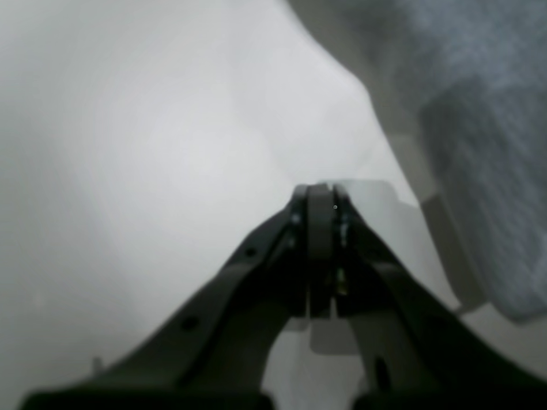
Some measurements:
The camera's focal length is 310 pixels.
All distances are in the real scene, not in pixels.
Q1. how far is it the spot at pixel (411, 209) to the spot at pixel (500, 192)
A1. ~0.032 metres

Q2. How far off is the spot at pixel (21, 266) from whoever took this picture?
A2. ~0.155 metres

Q3. distance from camera to the spot at pixel (506, 329)?
A3. ~0.119 metres

